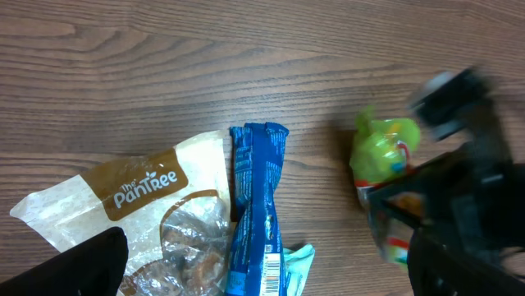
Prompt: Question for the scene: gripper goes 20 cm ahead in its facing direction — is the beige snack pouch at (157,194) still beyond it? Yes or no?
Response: No

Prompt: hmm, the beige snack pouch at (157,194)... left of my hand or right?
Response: Left

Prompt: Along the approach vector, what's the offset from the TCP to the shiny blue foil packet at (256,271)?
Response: ~8 cm

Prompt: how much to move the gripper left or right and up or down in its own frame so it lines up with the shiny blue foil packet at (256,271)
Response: Left 1 cm, down 12 cm

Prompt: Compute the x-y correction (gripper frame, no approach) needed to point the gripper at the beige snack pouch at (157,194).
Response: Left 9 cm, down 6 cm

